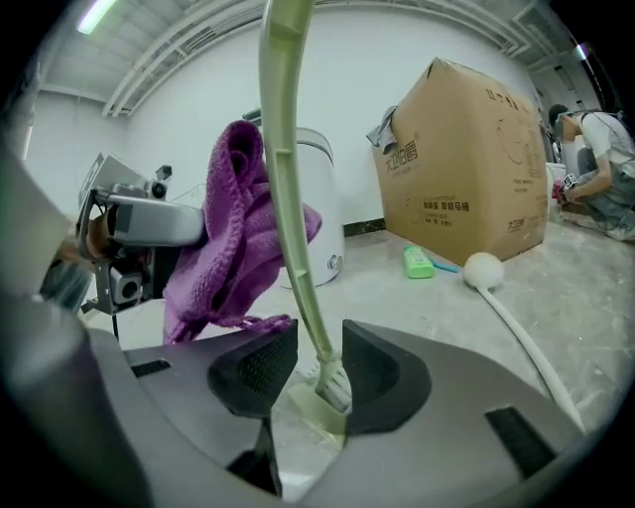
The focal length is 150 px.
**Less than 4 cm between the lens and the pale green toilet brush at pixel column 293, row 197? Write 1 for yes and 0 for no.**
0

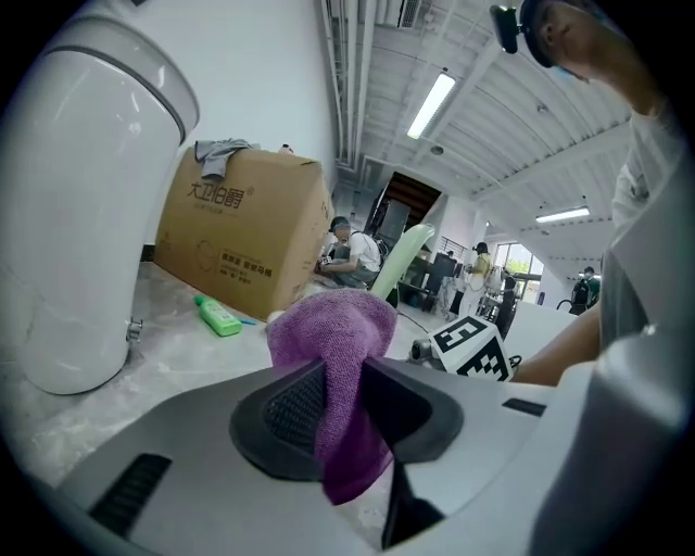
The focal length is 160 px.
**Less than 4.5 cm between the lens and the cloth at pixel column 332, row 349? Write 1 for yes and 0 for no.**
0

